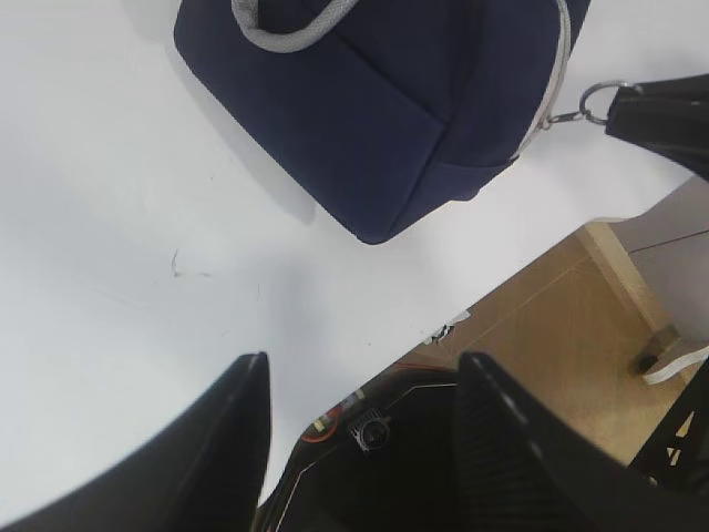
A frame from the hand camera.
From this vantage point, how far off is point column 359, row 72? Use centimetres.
31.3 cm

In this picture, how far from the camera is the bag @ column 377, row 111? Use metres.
0.317 m

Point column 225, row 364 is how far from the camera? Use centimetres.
40.0 cm

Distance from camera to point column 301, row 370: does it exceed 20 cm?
yes

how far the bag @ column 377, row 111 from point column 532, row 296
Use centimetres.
108.6 cm

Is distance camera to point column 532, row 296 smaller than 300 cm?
yes

